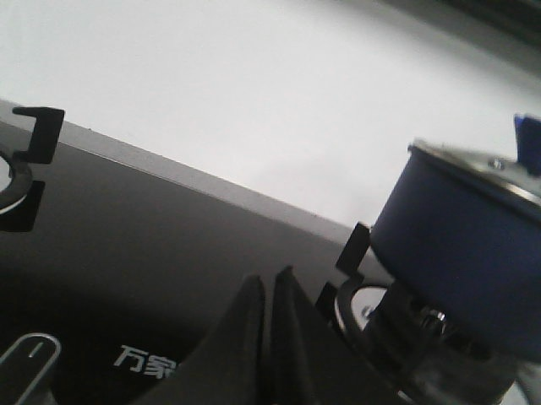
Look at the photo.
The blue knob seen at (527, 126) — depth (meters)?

0.296

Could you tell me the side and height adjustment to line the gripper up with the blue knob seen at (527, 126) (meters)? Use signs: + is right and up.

(0.183, 0.007)

